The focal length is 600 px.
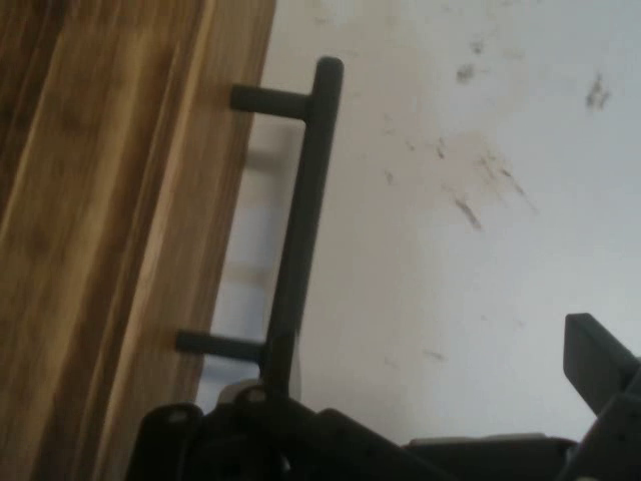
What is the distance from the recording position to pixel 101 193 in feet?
0.75

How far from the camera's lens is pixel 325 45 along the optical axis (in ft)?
1.30

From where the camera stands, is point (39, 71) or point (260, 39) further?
point (260, 39)

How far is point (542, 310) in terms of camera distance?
34.4 centimetres

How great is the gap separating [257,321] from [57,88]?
0.17 meters

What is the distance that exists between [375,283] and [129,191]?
166 mm

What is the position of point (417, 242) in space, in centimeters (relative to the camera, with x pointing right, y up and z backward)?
(5.7, -0.1, -35.8)

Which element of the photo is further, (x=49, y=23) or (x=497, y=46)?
(x=497, y=46)

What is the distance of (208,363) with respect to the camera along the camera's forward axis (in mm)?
341

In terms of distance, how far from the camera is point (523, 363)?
0.34 meters

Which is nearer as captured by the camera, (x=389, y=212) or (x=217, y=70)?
(x=217, y=70)

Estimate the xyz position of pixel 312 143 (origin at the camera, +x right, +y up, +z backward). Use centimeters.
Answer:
(-0.4, 4.8, -30.2)

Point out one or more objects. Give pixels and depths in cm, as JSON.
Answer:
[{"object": "handle", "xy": [295, 219], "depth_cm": 29.4}]

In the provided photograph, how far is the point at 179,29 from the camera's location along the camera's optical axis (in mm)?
251

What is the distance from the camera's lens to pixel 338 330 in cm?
34.4

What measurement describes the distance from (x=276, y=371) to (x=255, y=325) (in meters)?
0.20

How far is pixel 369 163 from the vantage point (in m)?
0.37

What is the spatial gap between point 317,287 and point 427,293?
0.06 m
